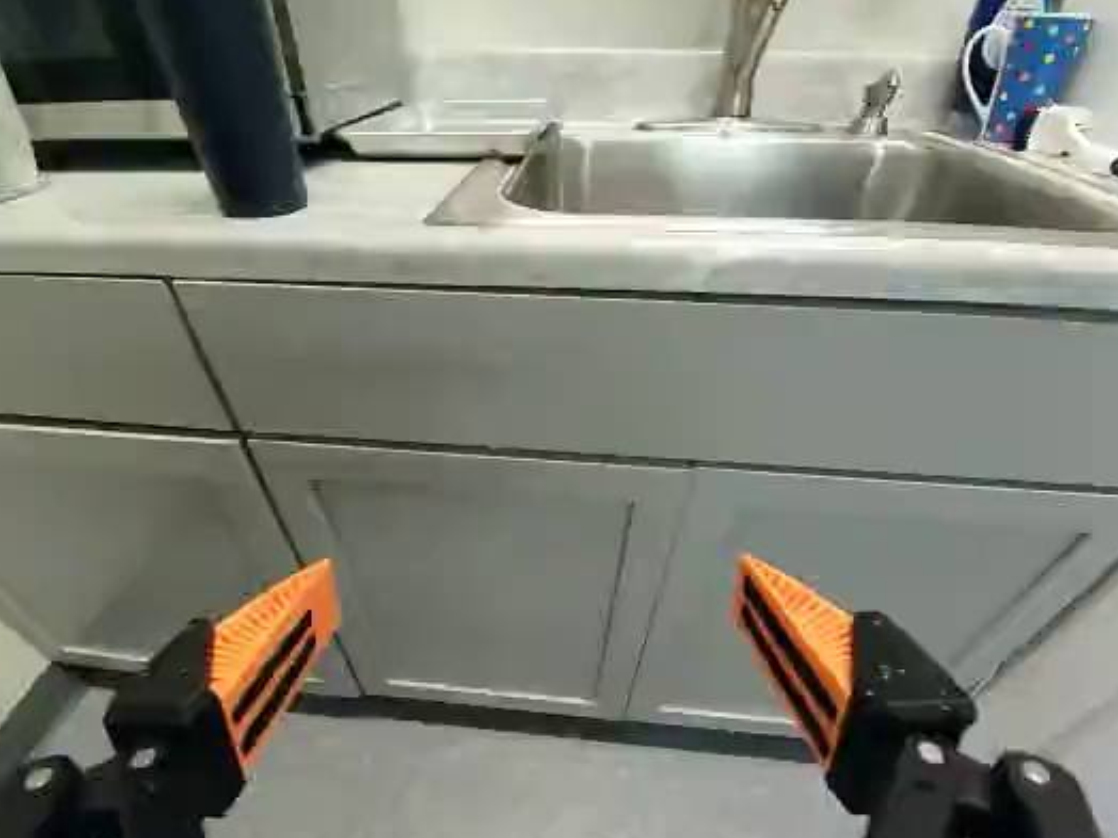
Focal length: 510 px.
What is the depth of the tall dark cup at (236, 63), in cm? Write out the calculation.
Actual size ≈ 8.2 cm
Edges: (169, 88), (277, 49)
Size in the image = √((277 - 169)² + (88 - 49)²) = 115 px
Distance = focal length × actual size / size in the image = 510 × 8.2 / 115 = 36.4 cm
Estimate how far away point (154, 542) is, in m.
0.62
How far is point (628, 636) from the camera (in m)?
0.66
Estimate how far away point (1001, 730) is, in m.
0.71
